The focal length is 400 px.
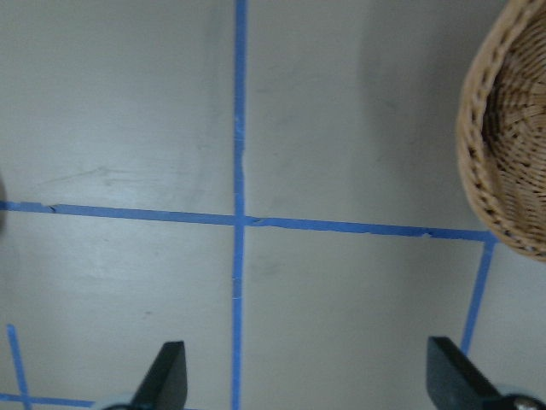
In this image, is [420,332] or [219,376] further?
[219,376]

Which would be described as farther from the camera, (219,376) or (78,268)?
(219,376)

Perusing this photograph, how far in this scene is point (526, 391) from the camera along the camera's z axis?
43.0 cm

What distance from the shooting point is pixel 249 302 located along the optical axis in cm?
40.5

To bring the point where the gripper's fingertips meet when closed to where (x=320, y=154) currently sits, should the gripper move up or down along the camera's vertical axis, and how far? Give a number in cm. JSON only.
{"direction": "up", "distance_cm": 10.3}

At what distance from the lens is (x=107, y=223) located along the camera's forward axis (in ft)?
1.252

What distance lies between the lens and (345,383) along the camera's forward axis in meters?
0.435

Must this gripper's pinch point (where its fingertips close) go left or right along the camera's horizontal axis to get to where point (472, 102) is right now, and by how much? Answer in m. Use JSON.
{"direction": "right", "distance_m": 0.120}

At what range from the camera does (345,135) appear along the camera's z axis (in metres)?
0.345

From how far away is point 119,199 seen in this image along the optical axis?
0.373m

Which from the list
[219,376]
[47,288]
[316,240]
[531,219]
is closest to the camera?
[531,219]

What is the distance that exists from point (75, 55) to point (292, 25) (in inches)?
7.20

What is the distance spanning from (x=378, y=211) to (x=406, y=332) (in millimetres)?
139

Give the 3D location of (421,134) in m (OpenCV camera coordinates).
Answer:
(0.126, -0.061, 0.342)

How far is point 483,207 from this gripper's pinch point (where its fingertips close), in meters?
0.201

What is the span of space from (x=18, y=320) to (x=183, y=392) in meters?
0.377

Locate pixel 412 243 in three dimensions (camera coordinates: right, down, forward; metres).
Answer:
(0.130, 0.036, 0.376)

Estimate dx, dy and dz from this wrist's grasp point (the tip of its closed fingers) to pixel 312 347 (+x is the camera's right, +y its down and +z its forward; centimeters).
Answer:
(2.8, 9.3, 26.0)

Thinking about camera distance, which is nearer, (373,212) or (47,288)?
(373,212)

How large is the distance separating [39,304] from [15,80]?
0.226m

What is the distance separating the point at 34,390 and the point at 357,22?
517 mm

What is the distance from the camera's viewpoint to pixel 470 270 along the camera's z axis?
0.384m

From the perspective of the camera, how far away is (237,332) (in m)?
0.418

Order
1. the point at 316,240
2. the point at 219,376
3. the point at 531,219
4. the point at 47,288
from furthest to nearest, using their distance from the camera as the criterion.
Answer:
1. the point at 219,376
2. the point at 47,288
3. the point at 316,240
4. the point at 531,219

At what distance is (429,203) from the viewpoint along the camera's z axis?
36.2cm

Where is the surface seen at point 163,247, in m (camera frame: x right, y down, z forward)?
(-0.109, 0.041, 0.388)

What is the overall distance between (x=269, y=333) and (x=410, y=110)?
259 mm
